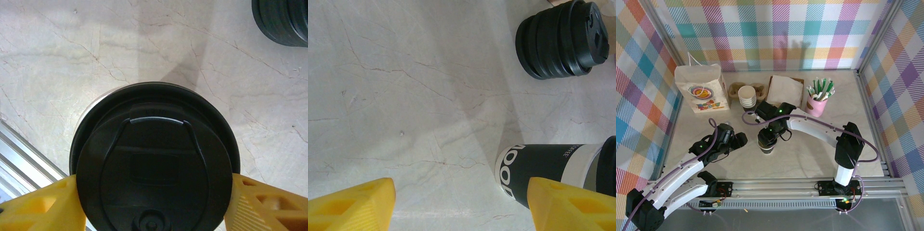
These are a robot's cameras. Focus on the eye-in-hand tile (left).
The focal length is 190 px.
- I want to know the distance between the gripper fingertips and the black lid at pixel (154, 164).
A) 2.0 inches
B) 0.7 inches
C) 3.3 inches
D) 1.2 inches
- B)
